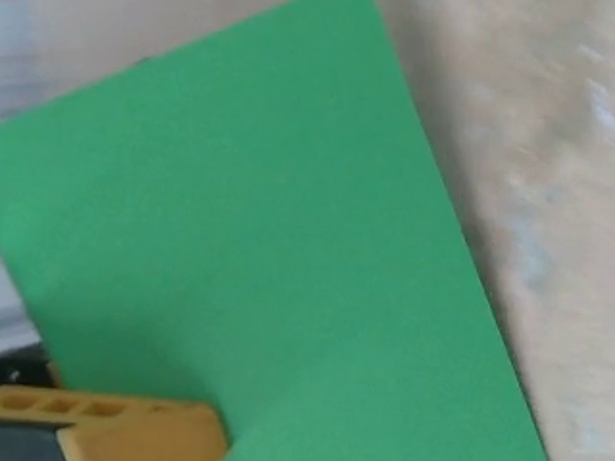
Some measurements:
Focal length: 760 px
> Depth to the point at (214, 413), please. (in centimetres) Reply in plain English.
Seen from the camera, the point at (214, 413) lies at a depth of 20.8 cm.
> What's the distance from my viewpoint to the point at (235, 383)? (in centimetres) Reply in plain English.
Seen from the camera, the point at (235, 383) lies at a depth of 20.8 cm.
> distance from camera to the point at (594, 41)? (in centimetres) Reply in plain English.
From the viewpoint of this photo, the point at (594, 41) is 15.1 cm away.
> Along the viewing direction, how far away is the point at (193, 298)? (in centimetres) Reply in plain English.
The distance from the camera to the point at (193, 298) is 20.8 cm.
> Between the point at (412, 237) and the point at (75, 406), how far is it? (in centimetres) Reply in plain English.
The 3D distance between the point at (75, 406) and the point at (412, 237) comes to 9.9 cm.
